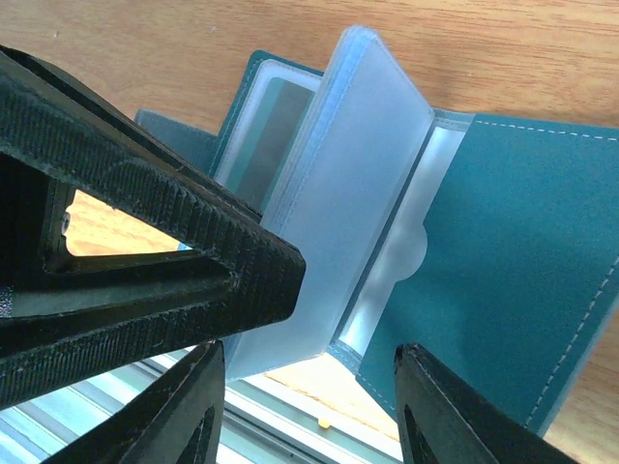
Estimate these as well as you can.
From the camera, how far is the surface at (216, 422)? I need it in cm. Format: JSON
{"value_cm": 9.2}
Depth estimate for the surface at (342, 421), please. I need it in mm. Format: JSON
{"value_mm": 155}
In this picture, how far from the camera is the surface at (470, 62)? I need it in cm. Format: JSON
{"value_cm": 13.9}
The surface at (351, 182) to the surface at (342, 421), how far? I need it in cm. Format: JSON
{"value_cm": 10.3}
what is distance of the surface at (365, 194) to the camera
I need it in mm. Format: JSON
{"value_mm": 118}
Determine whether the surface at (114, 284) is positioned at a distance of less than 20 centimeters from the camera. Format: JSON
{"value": true}
